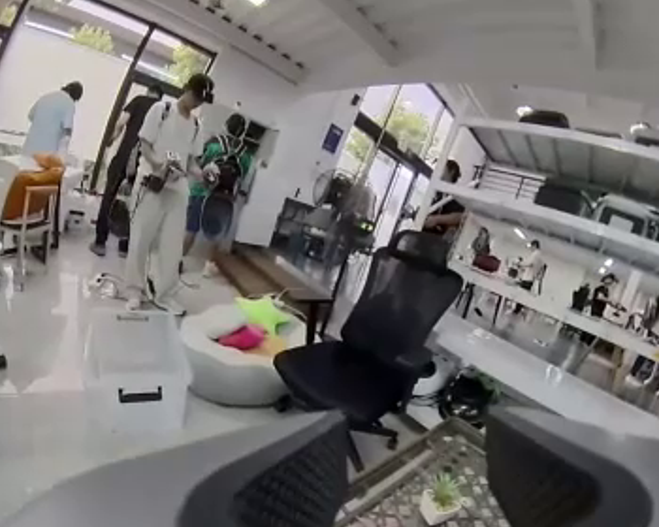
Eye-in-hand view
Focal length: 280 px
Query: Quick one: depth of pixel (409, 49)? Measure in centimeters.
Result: Depth: 240.6 centimeters.
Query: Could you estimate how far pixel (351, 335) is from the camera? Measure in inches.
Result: The depth is 57.1 inches.
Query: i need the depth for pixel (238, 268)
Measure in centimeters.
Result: I'd estimate 344.6 centimeters.
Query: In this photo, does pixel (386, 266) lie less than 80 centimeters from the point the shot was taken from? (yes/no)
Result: No.
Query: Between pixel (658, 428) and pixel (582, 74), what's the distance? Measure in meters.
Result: The distance is about 2.377 meters.
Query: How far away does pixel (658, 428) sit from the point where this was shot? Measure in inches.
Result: Close to 26.7 inches.
